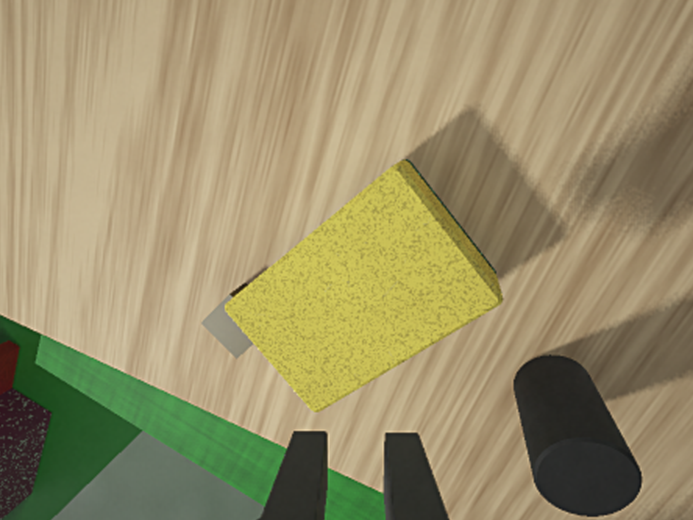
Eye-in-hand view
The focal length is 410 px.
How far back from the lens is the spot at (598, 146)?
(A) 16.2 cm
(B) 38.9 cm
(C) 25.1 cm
A
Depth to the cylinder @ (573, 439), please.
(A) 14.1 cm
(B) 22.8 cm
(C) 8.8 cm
A
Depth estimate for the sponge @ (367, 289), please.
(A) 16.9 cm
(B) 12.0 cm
A
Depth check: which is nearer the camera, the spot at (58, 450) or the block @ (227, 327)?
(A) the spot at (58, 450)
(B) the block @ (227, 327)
B
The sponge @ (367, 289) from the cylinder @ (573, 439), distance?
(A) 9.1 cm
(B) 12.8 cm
A
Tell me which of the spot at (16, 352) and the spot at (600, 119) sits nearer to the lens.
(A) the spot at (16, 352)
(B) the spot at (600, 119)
B
